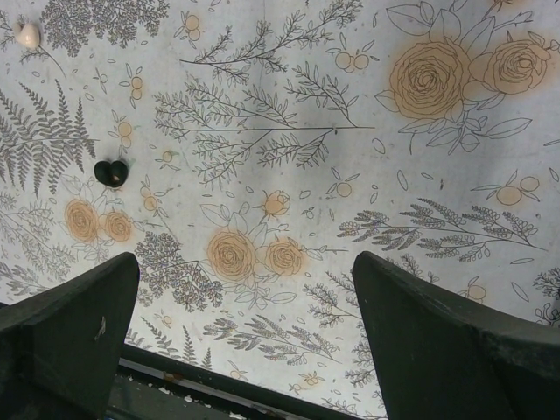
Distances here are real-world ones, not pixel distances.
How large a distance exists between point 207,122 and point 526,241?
20.7cm

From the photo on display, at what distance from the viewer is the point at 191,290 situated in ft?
0.987

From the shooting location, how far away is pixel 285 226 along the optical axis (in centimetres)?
26.3

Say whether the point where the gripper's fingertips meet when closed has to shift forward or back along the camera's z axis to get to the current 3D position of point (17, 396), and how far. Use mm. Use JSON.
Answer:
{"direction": "back", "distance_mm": 81}

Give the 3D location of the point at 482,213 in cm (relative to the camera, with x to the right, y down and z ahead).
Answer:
(11.4, 0.2, 22.3)

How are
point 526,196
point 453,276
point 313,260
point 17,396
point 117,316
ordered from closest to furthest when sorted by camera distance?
point 17,396, point 117,316, point 526,196, point 453,276, point 313,260

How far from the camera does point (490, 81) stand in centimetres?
20.8

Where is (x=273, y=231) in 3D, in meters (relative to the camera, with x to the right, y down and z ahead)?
(-0.005, 0.015, 0.267)

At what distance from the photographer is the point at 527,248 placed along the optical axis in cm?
22.1

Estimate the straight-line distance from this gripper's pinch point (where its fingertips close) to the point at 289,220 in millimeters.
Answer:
115

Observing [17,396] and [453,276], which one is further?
[453,276]

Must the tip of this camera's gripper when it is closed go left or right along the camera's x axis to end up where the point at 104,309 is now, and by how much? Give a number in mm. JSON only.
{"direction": "left", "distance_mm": 40}

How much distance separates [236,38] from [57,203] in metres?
0.219

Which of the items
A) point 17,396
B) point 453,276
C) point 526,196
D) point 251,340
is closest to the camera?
point 17,396

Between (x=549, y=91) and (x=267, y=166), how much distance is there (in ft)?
0.515

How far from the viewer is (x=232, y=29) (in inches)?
9.55

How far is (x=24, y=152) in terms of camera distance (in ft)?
1.067

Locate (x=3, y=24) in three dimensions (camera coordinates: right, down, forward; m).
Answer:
(-0.234, -0.157, 0.300)

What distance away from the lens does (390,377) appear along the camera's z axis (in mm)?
115

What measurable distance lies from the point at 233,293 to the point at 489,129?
0.651 ft

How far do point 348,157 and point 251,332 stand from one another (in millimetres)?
153

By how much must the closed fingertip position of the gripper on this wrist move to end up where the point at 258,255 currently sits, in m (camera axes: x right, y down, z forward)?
(-0.002, 0.013, 0.126)

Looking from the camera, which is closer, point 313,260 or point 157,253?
point 313,260

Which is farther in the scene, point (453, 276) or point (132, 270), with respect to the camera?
point (453, 276)

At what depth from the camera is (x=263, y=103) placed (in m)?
0.248

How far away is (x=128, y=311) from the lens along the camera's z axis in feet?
0.438

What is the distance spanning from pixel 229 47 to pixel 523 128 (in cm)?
17.6
